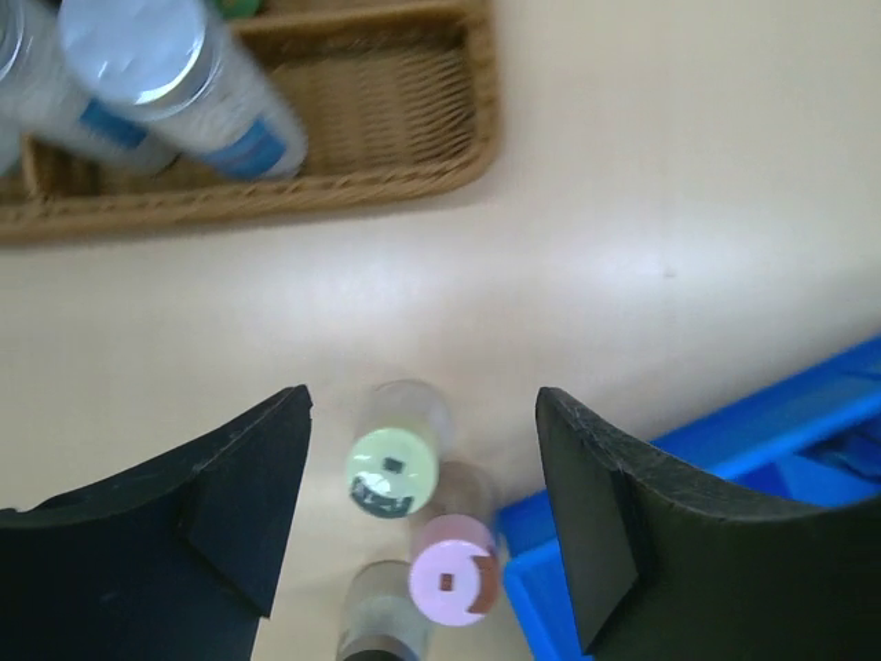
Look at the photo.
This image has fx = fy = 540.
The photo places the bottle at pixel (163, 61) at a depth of 20.9 centimetres.
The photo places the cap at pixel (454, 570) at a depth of 27.2 centimetres.
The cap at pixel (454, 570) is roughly 4.5 centimetres across.
